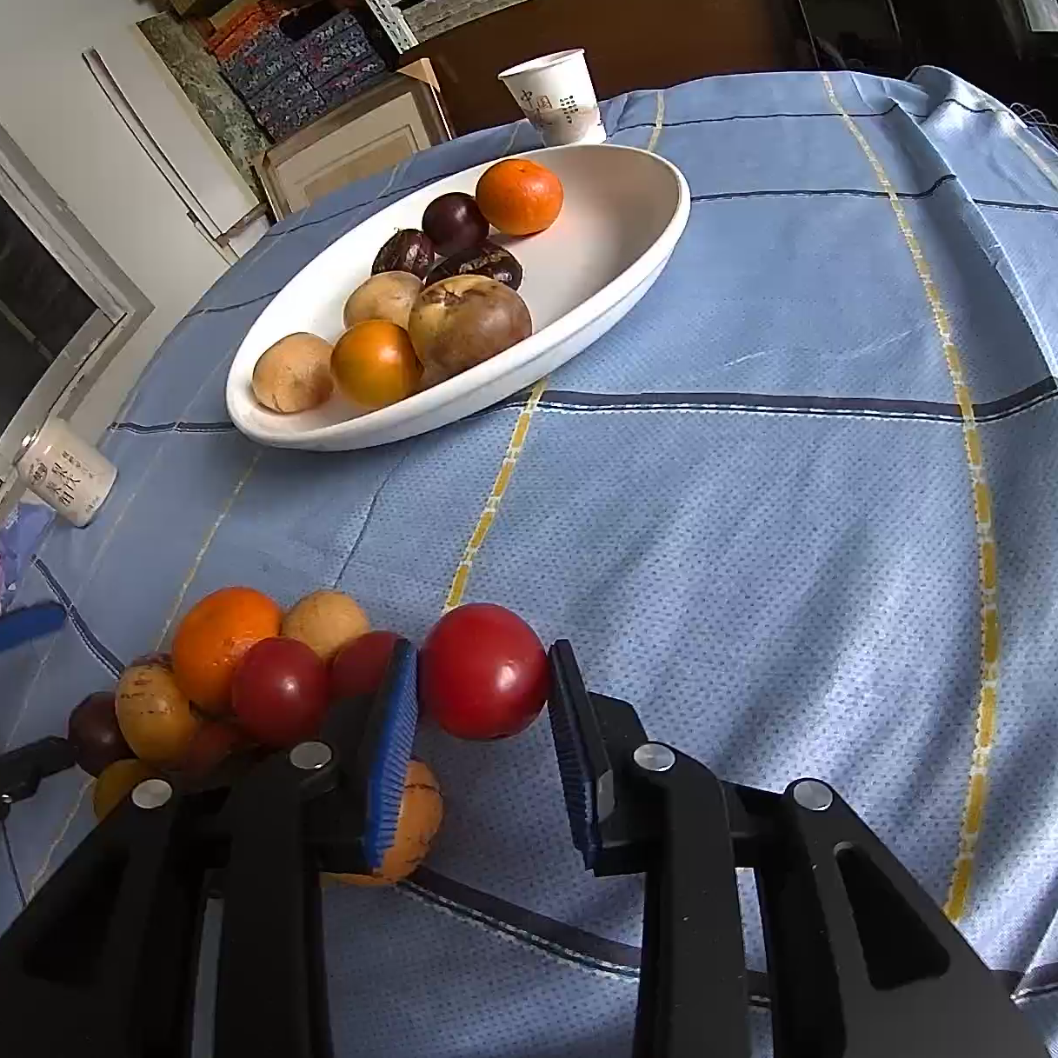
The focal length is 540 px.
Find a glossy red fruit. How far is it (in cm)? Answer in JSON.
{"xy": [484, 671], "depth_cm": 10.7}
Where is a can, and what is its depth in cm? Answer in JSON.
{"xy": [68, 475], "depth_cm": 33.0}
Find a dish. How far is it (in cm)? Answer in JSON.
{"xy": [620, 249], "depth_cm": 22.5}
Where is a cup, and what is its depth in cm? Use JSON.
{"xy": [554, 96], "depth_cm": 31.2}
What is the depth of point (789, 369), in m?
0.157
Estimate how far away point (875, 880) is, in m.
0.045
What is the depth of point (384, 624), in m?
0.171
